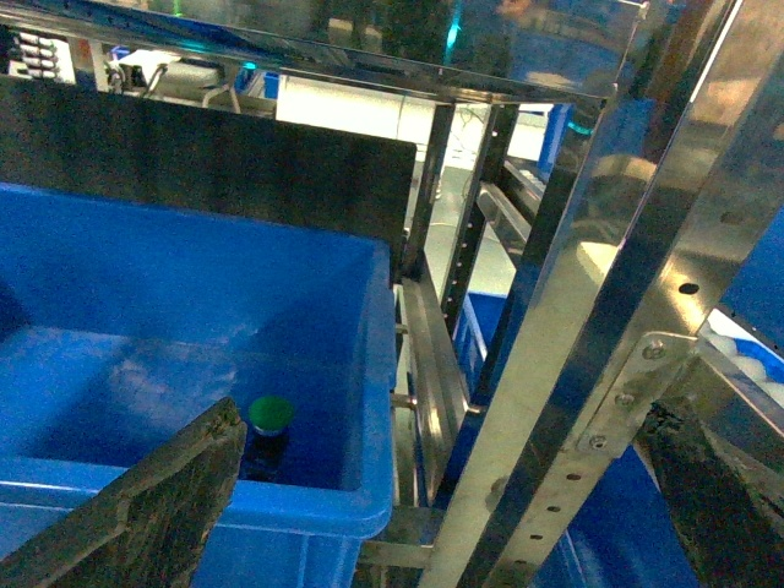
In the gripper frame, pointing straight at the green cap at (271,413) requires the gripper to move down.
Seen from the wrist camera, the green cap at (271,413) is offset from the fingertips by 5 inches to the left.
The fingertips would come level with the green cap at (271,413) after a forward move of 9 inches.
